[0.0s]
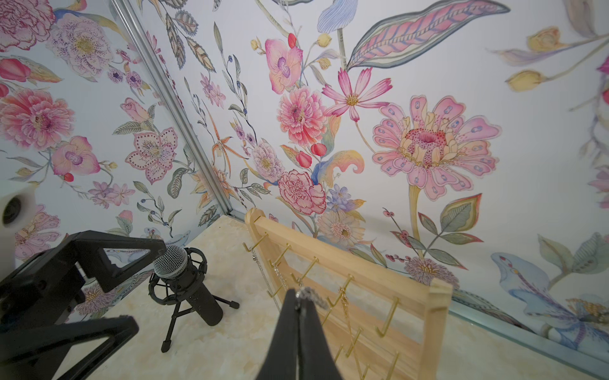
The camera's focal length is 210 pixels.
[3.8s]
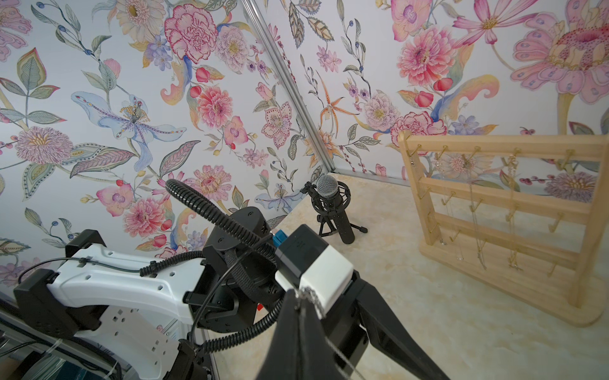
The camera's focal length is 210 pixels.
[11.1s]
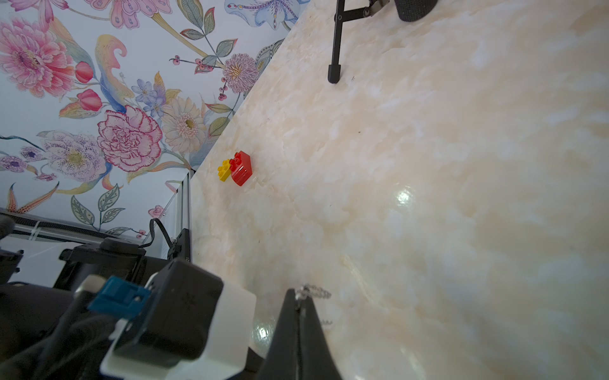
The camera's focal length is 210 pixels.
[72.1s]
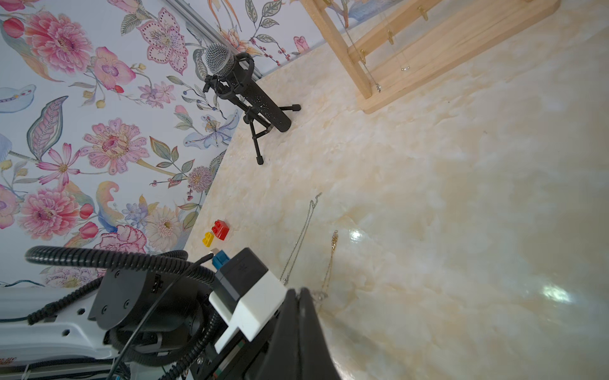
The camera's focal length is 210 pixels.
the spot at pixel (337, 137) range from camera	40.9 cm
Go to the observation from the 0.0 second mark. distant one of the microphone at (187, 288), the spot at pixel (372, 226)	the spot at pixel (372, 226)
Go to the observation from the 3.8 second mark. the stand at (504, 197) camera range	30.7 cm
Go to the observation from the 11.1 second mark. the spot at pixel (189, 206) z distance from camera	49.8 cm
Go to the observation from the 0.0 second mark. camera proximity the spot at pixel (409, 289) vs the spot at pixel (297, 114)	the spot at pixel (409, 289)
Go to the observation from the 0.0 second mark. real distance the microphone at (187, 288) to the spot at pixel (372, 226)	36.1 cm
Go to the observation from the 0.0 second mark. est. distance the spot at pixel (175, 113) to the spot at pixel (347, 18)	62.9 cm
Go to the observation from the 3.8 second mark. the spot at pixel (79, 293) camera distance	25.2 cm
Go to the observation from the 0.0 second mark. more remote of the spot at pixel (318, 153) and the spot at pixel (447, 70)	the spot at pixel (318, 153)
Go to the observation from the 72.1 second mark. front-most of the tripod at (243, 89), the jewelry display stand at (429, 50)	the jewelry display stand
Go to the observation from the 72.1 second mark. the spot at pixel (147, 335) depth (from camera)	17.2 cm
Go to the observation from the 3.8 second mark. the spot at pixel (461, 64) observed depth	41.6 cm
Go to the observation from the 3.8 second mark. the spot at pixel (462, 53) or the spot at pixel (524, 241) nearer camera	the spot at pixel (524, 241)
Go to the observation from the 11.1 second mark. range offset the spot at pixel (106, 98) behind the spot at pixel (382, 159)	27.2 cm
